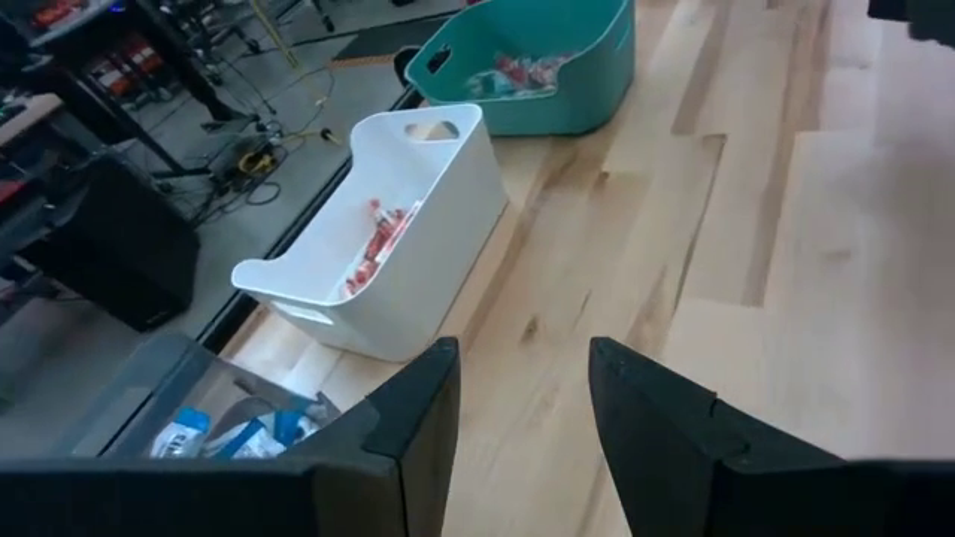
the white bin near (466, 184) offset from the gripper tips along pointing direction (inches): 9.9
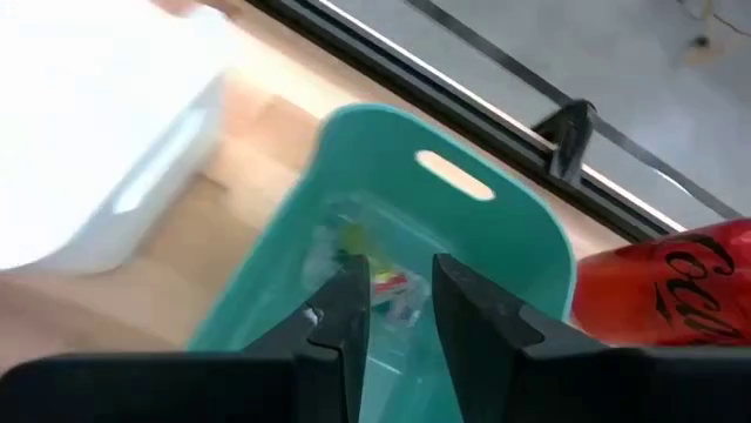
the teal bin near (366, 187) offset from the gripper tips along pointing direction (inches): 5.1
